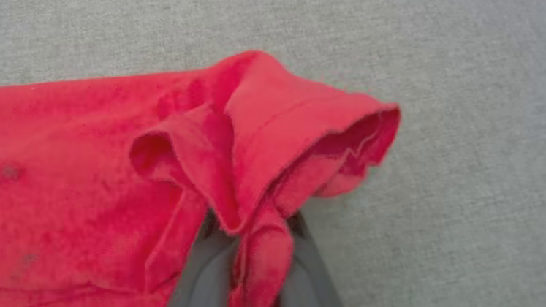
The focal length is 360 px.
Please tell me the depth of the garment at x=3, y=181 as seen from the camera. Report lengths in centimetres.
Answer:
14.6
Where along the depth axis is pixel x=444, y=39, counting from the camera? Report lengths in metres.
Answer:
0.191
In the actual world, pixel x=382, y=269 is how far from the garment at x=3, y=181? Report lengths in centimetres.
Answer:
16.6
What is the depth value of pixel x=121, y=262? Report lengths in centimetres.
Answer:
13.8
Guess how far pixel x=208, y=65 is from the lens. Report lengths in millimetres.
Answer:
179
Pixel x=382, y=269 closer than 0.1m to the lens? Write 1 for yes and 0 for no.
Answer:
0
